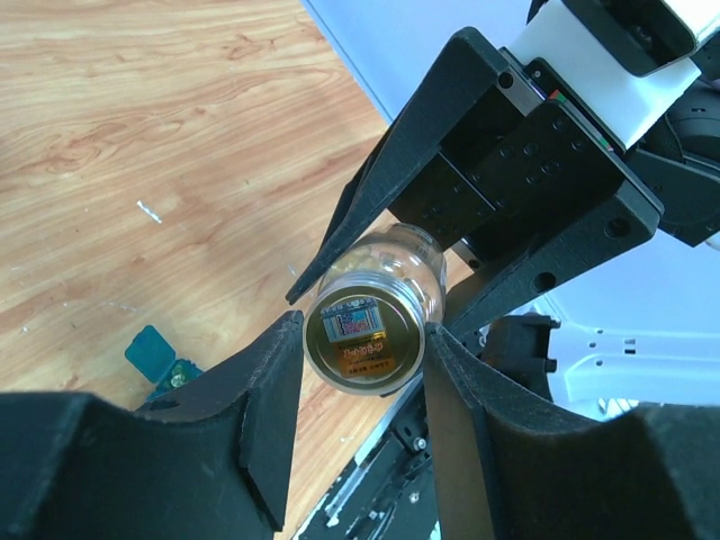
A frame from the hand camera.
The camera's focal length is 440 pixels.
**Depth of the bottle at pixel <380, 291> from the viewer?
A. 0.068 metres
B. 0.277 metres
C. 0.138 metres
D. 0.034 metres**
C. 0.138 metres

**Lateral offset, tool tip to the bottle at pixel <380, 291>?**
Right: 0.005 metres

